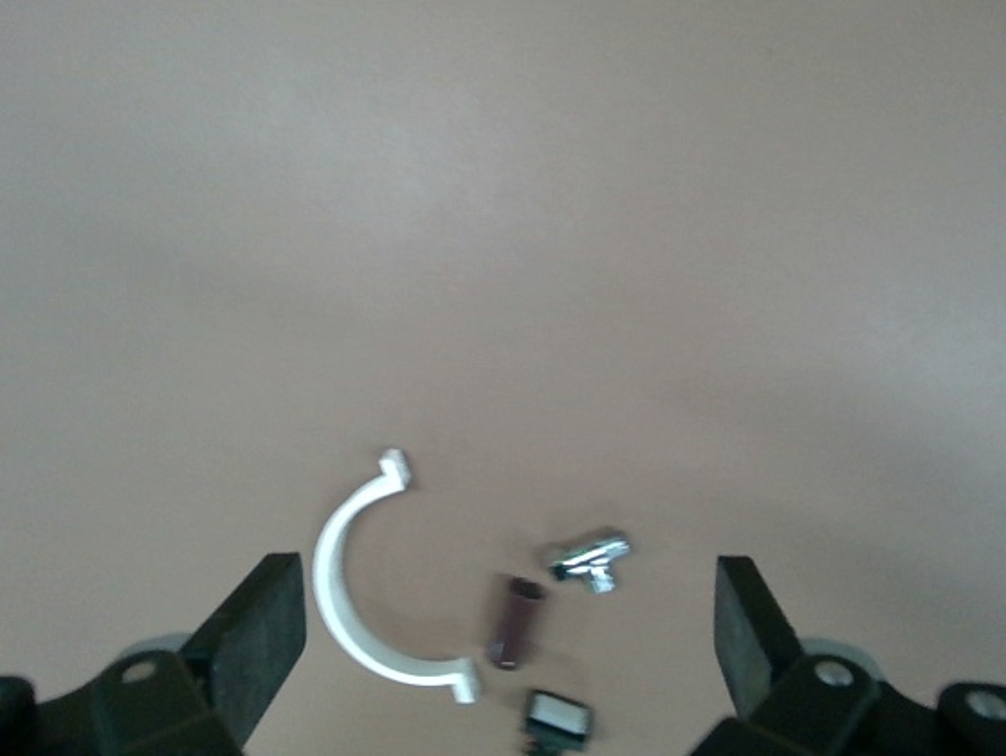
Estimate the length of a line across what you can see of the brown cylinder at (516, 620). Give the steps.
Real size: about 6.9 cm
Endpoints: (502, 669), (529, 579)
Size in pixels = sqrt((529 - 502)^2 + (669 - 579)^2) = 94 px
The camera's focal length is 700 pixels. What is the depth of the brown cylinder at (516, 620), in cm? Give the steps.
Depth = focal length * real size / size in pixels = 700 * 6.9 / 94 = 51.4 cm
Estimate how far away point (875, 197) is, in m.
0.50
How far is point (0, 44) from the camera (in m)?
0.55
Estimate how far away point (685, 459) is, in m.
0.52
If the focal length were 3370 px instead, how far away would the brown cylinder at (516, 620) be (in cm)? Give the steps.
Depth = focal length * real size / size in pixels = 3370 * 6.9 / 94 = 247.4 cm
